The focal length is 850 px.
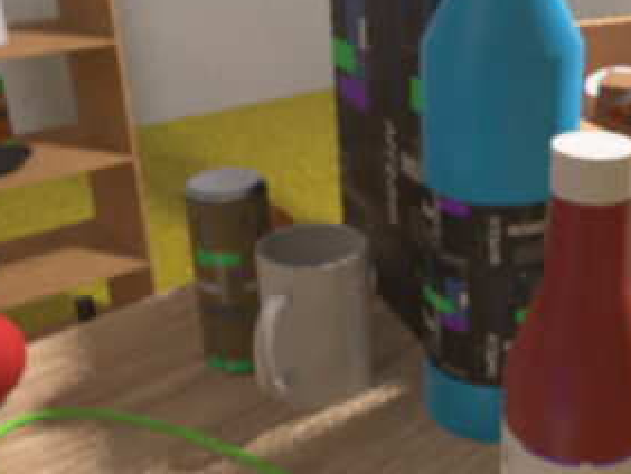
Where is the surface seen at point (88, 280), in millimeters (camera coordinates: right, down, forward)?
(-424, 81, 1691)

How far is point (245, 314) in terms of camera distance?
57.1cm

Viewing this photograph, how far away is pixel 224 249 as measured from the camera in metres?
0.551

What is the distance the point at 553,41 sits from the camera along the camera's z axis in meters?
0.411

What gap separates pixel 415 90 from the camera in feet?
1.764

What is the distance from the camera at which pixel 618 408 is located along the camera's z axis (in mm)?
301

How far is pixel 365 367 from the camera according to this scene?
56.0 cm

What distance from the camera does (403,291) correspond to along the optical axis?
62.5 centimetres

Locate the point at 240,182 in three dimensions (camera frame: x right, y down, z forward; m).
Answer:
(-0.047, -0.035, 0.553)

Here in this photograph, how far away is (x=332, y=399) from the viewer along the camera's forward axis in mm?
550

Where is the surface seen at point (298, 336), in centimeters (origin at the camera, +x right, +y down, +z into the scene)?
(-0.9, 6.1, 53.2)

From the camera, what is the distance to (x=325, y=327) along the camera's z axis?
0.528m
